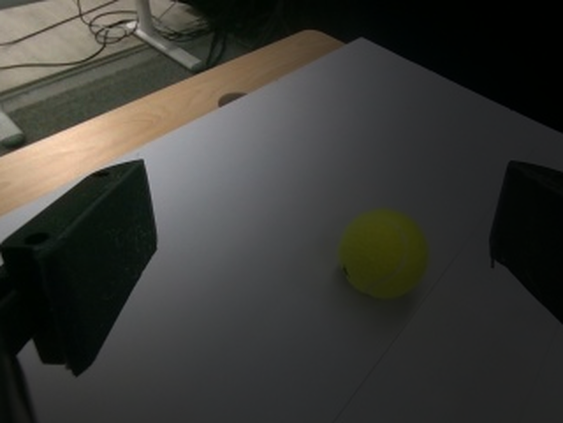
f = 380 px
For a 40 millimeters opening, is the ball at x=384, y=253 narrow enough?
no
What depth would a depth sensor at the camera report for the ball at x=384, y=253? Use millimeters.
260 millimeters
